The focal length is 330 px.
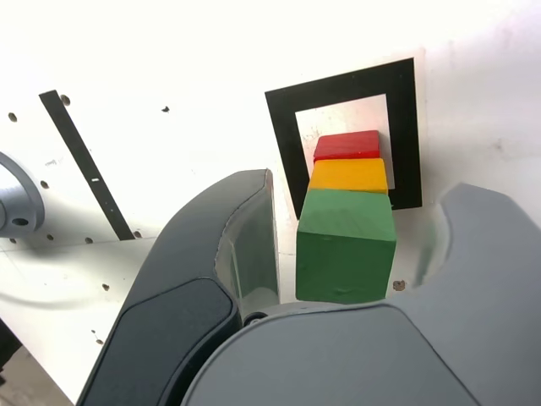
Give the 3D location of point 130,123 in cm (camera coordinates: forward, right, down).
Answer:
(26.7, -11.2, -6.5)

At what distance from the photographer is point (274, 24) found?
0.21 m

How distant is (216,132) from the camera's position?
0.834ft

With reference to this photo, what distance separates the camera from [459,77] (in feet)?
0.66

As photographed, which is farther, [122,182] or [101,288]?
[101,288]

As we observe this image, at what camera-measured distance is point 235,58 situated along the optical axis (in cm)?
22.5

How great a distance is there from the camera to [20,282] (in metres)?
0.42

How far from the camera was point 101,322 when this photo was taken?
42.2 cm

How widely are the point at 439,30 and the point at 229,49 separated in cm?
13.1

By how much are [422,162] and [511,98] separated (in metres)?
0.06

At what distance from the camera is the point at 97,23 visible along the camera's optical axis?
0.766 feet

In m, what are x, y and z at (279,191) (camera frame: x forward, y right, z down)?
(0.267, 0.009, -0.010)

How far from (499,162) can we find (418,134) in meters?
0.06

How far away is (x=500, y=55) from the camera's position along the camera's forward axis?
0.19 m

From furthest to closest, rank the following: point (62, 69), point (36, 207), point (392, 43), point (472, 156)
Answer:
point (36, 207) > point (62, 69) > point (472, 156) > point (392, 43)

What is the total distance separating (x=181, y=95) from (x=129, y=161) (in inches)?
3.19

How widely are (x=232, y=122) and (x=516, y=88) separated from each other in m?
0.18

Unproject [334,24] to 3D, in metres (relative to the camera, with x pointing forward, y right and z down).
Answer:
(0.202, 0.041, -0.110)

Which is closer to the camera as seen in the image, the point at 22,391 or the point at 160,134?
the point at 160,134

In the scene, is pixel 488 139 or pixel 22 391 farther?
pixel 22 391

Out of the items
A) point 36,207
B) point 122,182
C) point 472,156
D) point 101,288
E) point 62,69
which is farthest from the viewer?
point 101,288

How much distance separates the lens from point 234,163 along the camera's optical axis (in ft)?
0.87

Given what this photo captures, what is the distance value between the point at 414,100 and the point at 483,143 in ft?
0.18
